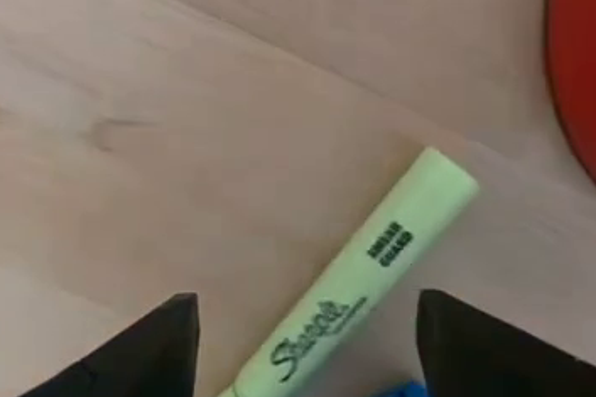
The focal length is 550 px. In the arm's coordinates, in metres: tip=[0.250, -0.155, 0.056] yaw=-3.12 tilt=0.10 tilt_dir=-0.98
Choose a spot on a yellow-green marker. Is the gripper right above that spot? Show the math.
Yellow-green marker: pixel (338, 318)
Where the gripper would land: (296, 244)
Error right in the image ≈ 0.012 m
Error up in the image ≈ -0.017 m
Image right, in the arm's axes = (cos(yaw), sin(yaw)) = (cos(-3.12), sin(-3.12)) = (-1.000, -0.022)
Image up, in the arm's axes = (-sin(yaw), cos(yaw)) = (0.022, -1.000)
Move = error right * image right + error up * image up = 0.012 * (-1.000, -0.022) + (-0.017) * (0.022, -1.000) = (-0.012, 0.017) m
Goal = tip + move = (0.250, -0.155) + (-0.012, 0.017) = (0.238, -0.138) m
Distance to move = sqrt((-0.012)^2 + 0.017^2) = 0.021 m
Lined up (within 0.02 m)? 0.021 >= 0.02, so no
